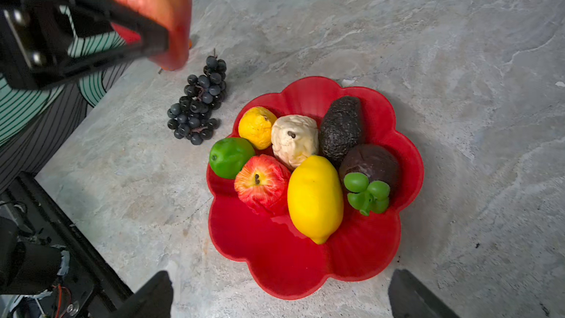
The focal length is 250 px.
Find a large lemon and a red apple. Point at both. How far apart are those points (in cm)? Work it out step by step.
Large lemon: at (315, 198), depth ≈ 26.1 cm
Red apple: at (260, 185), depth ≈ 28.1 cm
Gap across the image ≈ 6.0 cm
Depth gap = 28.1 - 26.1 = 2.0 cm
Distance = √(gap across the image² + depth gap²) = √(6.0² + 2.0²) = 6.3 cm
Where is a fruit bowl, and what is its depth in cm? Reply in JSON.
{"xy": [279, 261], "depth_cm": 27.5}
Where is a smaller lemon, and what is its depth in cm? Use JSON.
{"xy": [256, 126], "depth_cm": 32.5}
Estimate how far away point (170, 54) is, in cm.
16.2
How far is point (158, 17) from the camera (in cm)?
14.6
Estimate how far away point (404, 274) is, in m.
0.09
